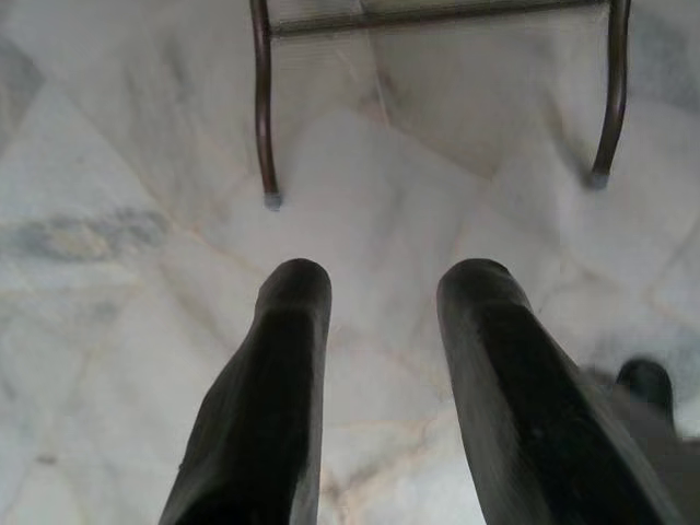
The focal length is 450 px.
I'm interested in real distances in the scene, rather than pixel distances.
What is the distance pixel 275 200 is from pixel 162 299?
229mm

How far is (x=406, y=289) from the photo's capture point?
2.052 ft

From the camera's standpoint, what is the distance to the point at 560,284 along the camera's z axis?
0.60 meters

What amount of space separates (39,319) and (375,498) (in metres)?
0.58

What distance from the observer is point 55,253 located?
68.5cm

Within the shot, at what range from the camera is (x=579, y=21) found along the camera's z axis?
2.012 ft

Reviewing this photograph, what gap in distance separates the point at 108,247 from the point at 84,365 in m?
0.18

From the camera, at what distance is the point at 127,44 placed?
2.317ft

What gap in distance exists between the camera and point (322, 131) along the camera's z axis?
2.121 feet

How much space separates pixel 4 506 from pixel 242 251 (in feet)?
1.77

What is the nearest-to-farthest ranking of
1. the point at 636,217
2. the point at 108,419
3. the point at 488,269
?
the point at 488,269 → the point at 636,217 → the point at 108,419

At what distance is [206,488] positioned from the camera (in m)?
0.07

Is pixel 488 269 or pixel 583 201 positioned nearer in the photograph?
pixel 488 269

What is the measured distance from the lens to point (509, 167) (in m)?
0.61

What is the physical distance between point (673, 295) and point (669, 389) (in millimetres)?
124

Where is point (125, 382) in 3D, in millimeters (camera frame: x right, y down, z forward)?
(-344, 183, 664)

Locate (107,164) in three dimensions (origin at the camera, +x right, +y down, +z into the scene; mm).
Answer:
(-383, -151, 685)

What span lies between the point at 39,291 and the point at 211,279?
0.28m

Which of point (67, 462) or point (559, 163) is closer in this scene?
point (559, 163)

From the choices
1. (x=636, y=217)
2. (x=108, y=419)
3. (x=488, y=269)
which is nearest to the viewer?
(x=488, y=269)

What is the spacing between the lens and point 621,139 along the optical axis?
0.60m

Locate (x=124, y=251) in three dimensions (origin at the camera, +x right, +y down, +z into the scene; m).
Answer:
(-0.350, -0.016, 0.673)

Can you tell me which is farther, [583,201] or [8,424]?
[8,424]
